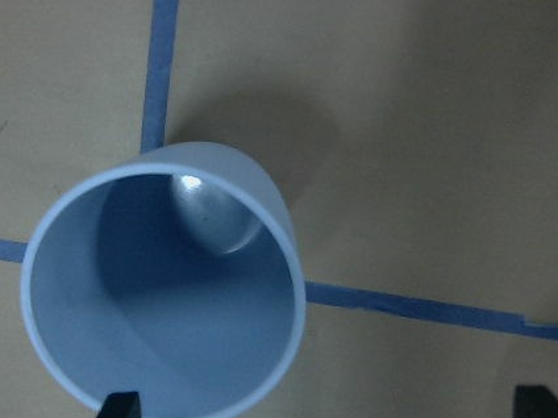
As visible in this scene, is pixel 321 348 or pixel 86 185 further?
pixel 321 348

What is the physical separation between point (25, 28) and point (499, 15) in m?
0.20

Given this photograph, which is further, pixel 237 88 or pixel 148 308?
pixel 237 88

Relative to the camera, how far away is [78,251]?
19.9cm

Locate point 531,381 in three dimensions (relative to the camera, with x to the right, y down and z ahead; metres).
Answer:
(0.117, 0.080, 0.287)

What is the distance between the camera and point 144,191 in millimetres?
253

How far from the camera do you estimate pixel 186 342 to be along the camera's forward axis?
0.705 ft

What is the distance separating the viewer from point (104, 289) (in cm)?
21.4

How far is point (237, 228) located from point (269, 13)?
9.2cm

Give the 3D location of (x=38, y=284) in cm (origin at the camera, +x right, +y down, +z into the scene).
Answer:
(-6.9, 2.2, 17.6)

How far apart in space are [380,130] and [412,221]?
4.3 cm

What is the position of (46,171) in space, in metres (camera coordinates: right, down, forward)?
(-0.102, -0.016, 0.267)

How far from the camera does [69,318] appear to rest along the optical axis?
18.9 centimetres

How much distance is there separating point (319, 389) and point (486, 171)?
0.13 metres

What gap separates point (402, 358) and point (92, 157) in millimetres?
167

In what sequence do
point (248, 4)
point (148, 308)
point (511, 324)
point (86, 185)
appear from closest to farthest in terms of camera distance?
1. point (86, 185)
2. point (148, 308)
3. point (248, 4)
4. point (511, 324)

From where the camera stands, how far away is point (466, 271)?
10.80 inches

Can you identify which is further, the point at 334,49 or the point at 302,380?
the point at 302,380

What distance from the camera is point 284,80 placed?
0.26 meters

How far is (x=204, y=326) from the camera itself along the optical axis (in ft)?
0.73

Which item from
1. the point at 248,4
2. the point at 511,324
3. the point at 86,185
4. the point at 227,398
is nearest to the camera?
the point at 86,185

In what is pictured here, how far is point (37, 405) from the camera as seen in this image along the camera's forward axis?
0.30 meters

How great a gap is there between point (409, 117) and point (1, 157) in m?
0.18
